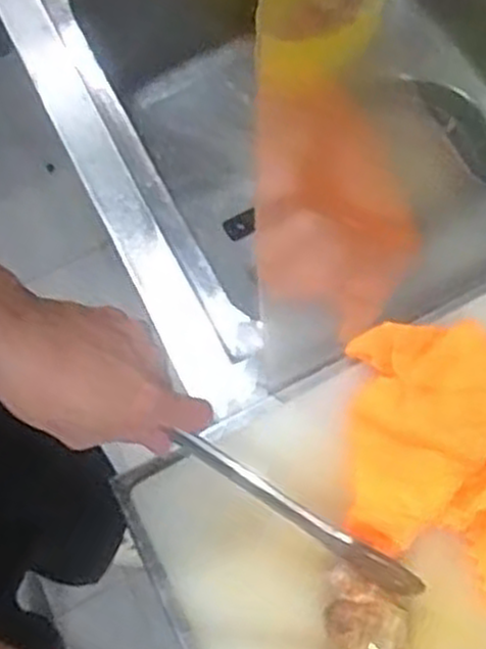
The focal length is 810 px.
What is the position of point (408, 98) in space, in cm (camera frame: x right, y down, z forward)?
(22.5, -30.7, 108.6)

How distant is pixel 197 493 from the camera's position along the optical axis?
2.116 ft

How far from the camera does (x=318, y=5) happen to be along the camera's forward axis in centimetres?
108.6

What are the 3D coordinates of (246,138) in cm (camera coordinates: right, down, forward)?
(0.5, -25.9, 111.6)

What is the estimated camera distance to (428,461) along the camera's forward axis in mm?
608

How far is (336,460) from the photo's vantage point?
0.626 metres

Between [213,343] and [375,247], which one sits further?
[375,247]

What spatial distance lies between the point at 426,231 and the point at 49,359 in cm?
66.6

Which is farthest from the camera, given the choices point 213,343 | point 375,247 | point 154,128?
point 154,128

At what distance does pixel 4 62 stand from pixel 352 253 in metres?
0.996

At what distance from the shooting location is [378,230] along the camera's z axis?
102.7 centimetres

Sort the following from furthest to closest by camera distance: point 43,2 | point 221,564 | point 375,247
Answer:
point 375,247 → point 43,2 → point 221,564

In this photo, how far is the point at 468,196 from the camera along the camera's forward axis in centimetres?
102.8

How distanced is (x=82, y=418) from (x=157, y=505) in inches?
7.76

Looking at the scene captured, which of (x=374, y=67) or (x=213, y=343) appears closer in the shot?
(x=213, y=343)

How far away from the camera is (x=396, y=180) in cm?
105.4

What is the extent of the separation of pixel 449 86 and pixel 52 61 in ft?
1.733

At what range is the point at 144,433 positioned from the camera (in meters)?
0.501

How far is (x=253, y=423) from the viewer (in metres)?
0.672

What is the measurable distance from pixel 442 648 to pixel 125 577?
37.85 inches

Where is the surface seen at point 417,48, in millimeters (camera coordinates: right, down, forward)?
(238, -376, 1086)

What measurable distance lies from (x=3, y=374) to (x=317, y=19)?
818mm
